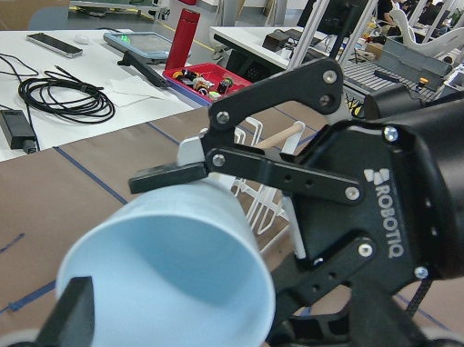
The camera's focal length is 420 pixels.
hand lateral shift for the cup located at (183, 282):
Left by 18 millimeters
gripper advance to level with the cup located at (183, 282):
28 millimeters
